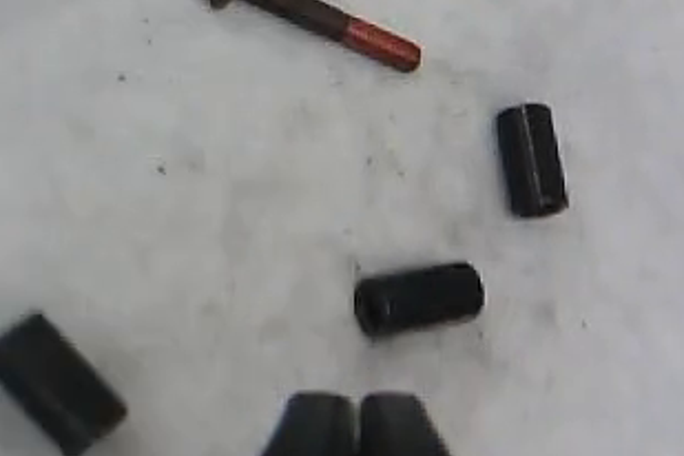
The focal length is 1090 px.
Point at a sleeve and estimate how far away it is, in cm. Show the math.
Pixel: (421, 299)
Edges: (354, 311), (482, 284)
Apparent span = sqrt((482 - 354)^2 + (311 - 284)^2) = 131 px
Physical span ≈ 3.8 cm
Distance = focal length * physical span / apparent span = 1090 * 3.8 / 131 = 31.6 cm
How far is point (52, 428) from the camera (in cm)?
25.0
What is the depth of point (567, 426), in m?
0.327
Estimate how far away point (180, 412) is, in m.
0.277
